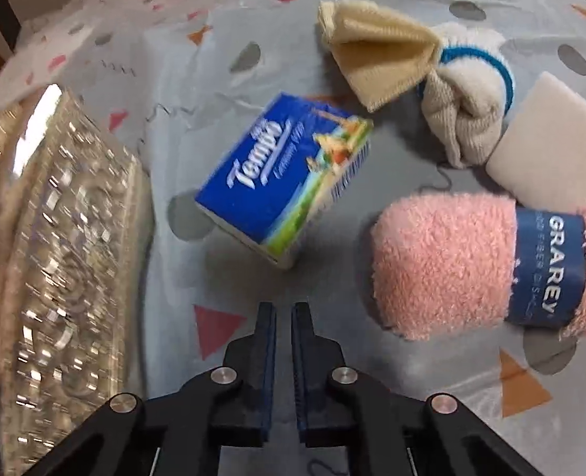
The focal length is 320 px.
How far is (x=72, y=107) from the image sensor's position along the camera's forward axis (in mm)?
114

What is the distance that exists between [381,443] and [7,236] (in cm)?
12.6

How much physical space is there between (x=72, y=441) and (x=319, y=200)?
0.120 m

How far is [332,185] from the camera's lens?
0.444 feet

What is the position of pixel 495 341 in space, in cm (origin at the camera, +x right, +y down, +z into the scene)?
(8.4, 4.4, 11.0)

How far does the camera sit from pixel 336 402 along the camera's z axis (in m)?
0.073

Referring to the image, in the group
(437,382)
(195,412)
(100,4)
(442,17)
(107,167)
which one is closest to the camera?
(195,412)

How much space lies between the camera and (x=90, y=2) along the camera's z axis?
17.49 inches

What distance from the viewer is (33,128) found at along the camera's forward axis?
0.309ft

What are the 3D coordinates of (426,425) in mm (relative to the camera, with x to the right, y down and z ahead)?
(32, 45, 63)

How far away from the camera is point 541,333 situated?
0.104m

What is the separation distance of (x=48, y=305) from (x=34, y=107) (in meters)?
0.084

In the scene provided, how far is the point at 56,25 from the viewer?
38.5cm

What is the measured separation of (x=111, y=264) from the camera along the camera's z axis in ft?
0.419

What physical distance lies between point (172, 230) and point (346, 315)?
3.93 inches

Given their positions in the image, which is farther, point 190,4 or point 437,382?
point 190,4

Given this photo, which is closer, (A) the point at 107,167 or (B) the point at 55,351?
(B) the point at 55,351

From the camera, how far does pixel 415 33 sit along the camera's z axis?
0.349 ft

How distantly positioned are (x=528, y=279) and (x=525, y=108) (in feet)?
0.253

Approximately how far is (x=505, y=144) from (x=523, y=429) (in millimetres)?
124

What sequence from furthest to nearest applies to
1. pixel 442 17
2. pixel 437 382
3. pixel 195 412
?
pixel 442 17
pixel 437 382
pixel 195 412

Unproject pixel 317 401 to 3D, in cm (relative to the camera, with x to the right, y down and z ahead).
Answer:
(0.7, 4.1, 7.4)

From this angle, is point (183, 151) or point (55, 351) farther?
point (183, 151)
